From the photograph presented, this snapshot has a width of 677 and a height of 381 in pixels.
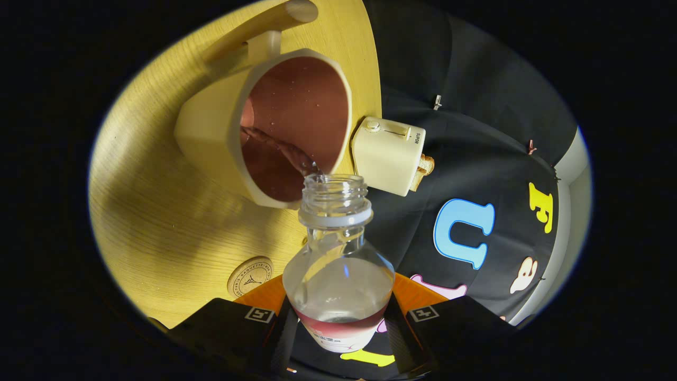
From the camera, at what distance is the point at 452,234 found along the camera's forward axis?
59.0 cm

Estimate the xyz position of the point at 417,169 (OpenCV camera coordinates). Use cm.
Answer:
(18.0, -7.7, 38.9)

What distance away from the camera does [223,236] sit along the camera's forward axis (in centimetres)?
16.4

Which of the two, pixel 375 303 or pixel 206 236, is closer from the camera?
pixel 375 303

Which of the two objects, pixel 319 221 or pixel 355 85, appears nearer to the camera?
pixel 319 221

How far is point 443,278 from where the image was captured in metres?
0.524

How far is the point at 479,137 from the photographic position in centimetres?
74.3

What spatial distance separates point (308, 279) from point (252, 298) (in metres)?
0.047

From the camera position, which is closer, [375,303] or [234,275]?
[375,303]

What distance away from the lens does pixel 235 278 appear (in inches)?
7.54

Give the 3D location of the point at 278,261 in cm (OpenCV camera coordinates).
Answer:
(-12.3, 14.1, 29.4)

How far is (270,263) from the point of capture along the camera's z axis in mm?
269

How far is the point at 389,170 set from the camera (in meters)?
0.388

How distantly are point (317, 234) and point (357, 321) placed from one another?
6.5 centimetres

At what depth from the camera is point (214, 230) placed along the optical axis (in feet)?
0.491

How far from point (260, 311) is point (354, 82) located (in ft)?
1.460

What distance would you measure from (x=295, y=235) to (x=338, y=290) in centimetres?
26.7
